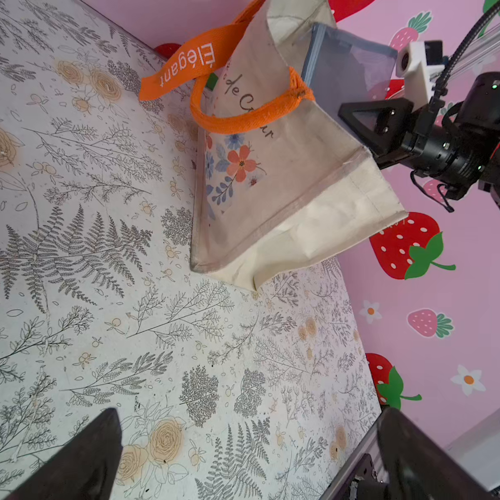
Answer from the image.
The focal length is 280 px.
(1) Fingertips to the bag at (296, 191): how far?
Solution: 24.3 cm
